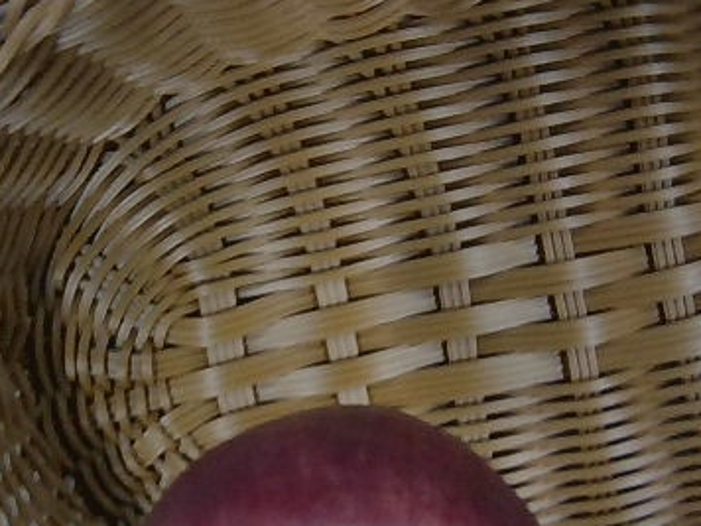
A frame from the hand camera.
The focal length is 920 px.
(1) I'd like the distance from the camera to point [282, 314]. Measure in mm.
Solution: 265
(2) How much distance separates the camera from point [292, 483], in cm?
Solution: 12.9
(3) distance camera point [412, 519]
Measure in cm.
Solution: 12.5
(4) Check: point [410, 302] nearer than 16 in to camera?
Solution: yep
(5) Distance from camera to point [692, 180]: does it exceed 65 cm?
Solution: nope
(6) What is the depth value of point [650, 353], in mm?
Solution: 275
